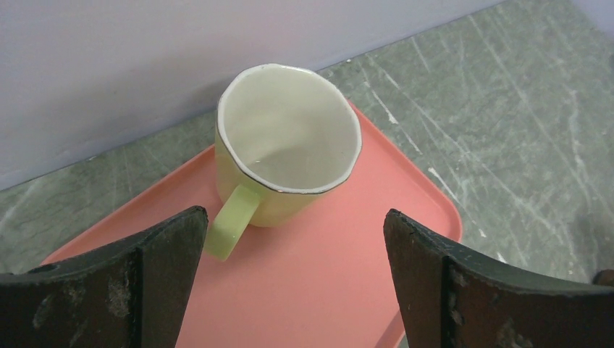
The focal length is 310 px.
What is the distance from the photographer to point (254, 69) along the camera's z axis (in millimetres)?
181

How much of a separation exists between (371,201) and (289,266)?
0.335 feet

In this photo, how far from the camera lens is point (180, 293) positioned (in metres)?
0.120

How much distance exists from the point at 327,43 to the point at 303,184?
0.586 ft

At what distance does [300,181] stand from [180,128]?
4.79 inches

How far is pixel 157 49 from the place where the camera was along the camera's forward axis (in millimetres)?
212

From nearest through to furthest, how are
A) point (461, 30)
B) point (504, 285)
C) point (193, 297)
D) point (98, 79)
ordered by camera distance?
1. point (504, 285)
2. point (98, 79)
3. point (193, 297)
4. point (461, 30)

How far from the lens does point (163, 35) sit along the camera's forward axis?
0.675 ft

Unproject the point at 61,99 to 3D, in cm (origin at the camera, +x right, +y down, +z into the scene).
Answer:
(-15.8, -4.9, 19.9)

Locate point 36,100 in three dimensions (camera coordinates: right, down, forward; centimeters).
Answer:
(-16.5, -4.6, 18.9)

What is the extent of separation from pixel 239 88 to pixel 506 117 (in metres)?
0.396

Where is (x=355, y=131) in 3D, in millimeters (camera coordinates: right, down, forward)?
(29, -26, 186)

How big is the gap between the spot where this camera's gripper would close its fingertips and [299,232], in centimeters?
12.2

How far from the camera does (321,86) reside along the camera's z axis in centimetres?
19.1

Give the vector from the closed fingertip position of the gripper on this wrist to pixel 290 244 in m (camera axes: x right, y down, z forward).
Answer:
(-0.007, 0.040, 0.112)

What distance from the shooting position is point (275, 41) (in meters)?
0.279

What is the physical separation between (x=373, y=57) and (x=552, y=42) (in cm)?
39.2

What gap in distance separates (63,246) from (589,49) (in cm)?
83.2

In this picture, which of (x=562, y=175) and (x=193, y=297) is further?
(x=562, y=175)

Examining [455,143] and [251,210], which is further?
[455,143]

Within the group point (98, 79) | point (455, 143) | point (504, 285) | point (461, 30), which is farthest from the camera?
point (461, 30)

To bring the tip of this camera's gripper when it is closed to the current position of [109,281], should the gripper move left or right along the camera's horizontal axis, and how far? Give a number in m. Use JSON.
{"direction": "left", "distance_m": 0.043}

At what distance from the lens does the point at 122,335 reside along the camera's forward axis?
0.083 meters

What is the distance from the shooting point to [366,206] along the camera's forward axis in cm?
29.7

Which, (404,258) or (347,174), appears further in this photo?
(347,174)

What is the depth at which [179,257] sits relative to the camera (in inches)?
4.68

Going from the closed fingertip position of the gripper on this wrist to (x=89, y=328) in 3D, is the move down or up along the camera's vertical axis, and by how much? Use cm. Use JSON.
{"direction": "down", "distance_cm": 1.8}
